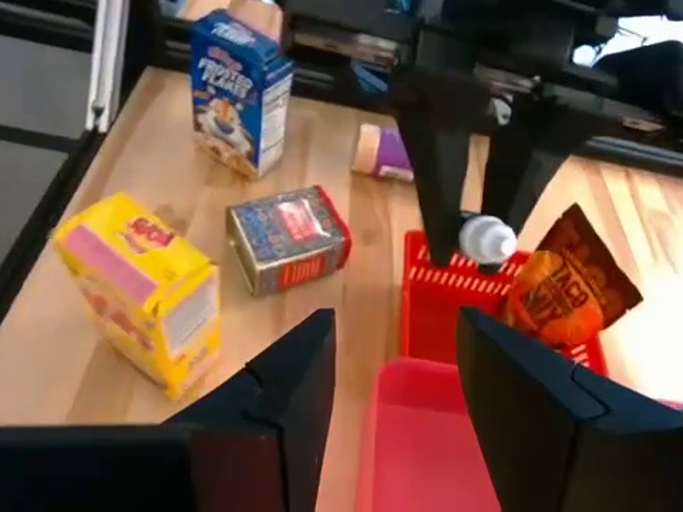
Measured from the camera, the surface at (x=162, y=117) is 0.465 metres away.
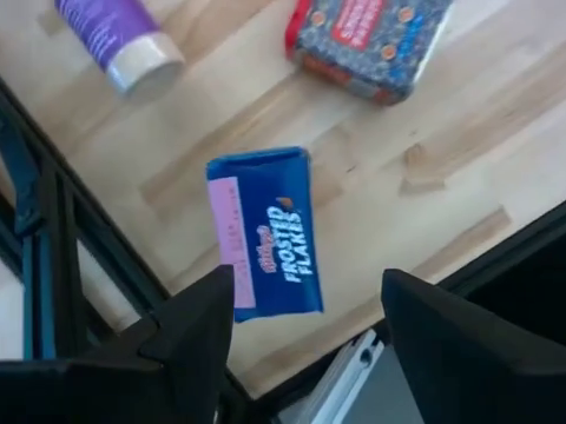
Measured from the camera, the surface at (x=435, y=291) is 0.088 metres away.
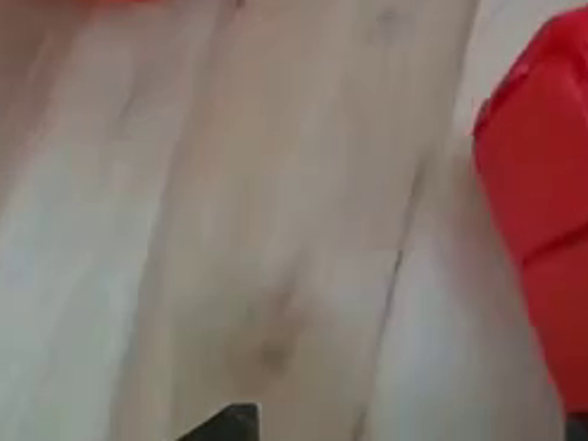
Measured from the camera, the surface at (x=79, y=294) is 0.122 metres away.
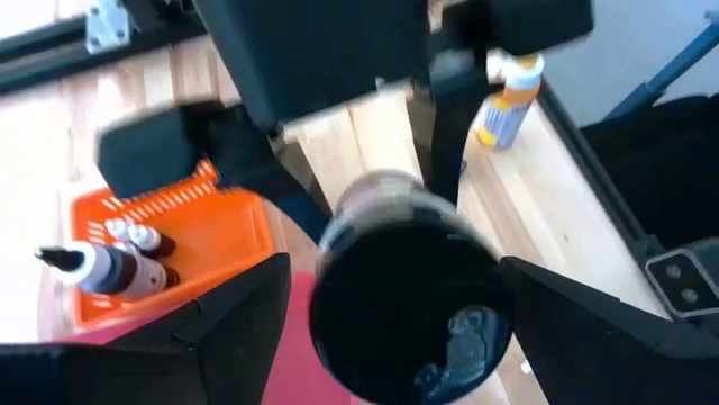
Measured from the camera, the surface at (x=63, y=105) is 0.416 metres away.
